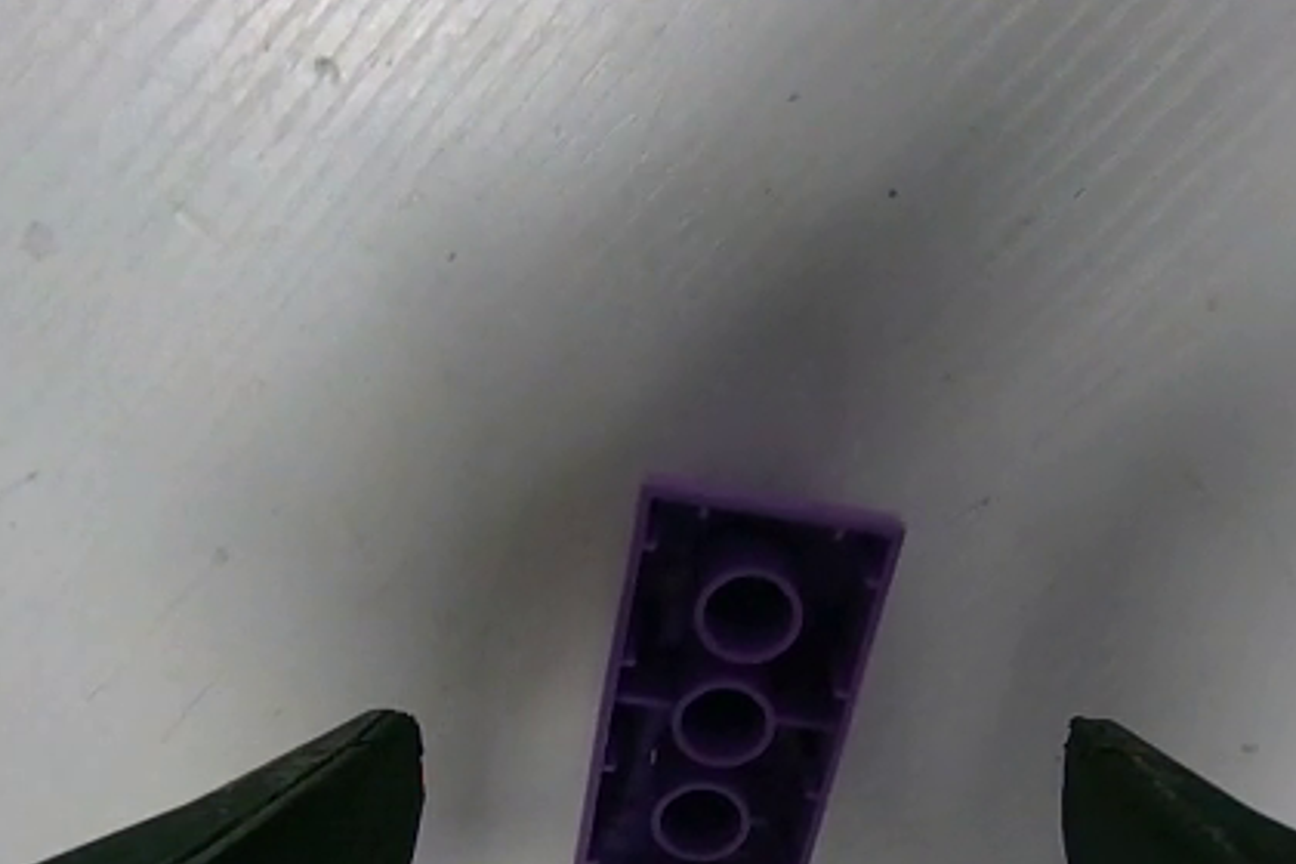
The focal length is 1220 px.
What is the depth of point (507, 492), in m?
0.161
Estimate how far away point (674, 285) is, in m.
0.149
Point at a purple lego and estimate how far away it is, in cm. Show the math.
Pixel: (751, 594)
Endpoints: (605, 685), (848, 730)
Size in pixels = sqrt((848 - 605)^2 + (730 - 685)^2) = 247 px
Actual size: about 3.2 cm
Depth = focal length * actual size / size in pixels = 1220 * 3.2 / 247 = 15.8 cm
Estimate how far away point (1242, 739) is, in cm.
18.9
